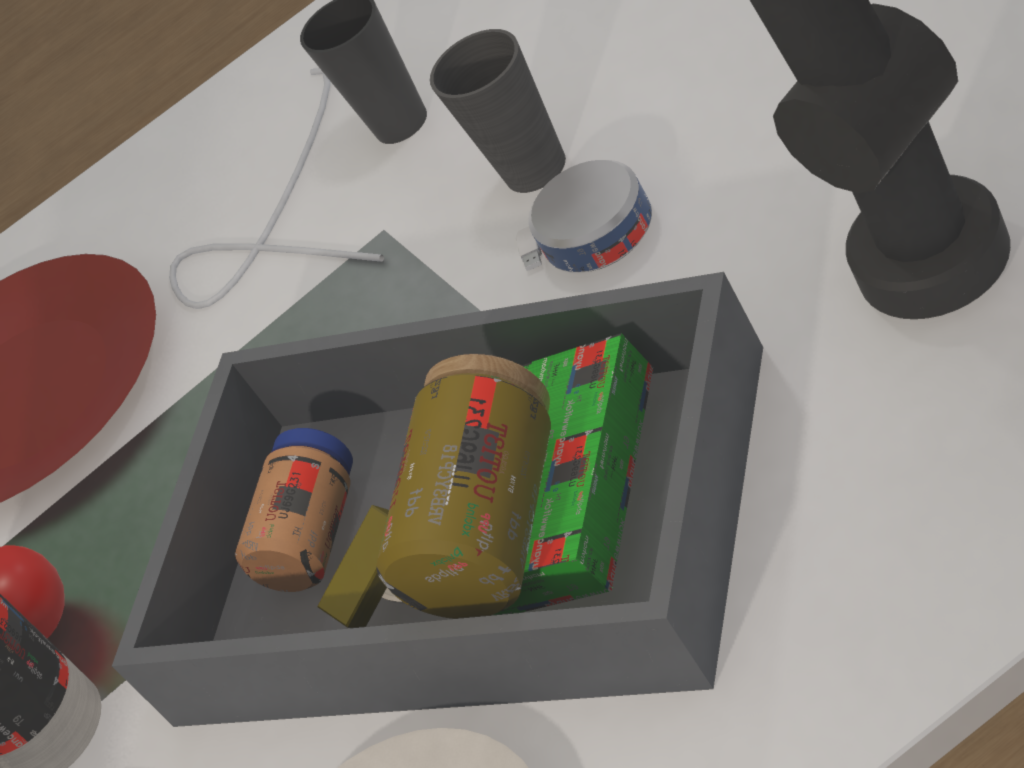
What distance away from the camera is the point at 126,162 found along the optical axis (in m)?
1.833

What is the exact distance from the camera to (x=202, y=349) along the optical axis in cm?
161.3

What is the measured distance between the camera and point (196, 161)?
178.6cm

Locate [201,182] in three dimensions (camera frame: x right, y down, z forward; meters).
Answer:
(-0.263, -0.171, 1.762)

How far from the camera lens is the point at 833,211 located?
1412 millimetres

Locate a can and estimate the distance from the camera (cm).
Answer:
[590,216], 146.2 cm

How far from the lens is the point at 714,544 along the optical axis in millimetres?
1231

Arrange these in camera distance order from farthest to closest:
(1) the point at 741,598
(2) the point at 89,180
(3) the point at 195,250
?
1. (2) the point at 89,180
2. (3) the point at 195,250
3. (1) the point at 741,598

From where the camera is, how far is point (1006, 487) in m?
1.204

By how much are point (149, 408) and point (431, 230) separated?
25.6 cm

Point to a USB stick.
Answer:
(528, 249)

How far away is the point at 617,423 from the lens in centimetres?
129.8

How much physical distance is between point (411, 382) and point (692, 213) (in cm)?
23.4

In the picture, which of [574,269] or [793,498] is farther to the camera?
[574,269]

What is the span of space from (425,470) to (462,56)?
16.95 inches

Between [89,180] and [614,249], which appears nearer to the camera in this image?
[614,249]

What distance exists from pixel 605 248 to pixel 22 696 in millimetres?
497

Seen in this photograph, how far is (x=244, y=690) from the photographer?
130.7cm

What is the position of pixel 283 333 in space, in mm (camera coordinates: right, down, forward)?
(-174, -38, 1582)
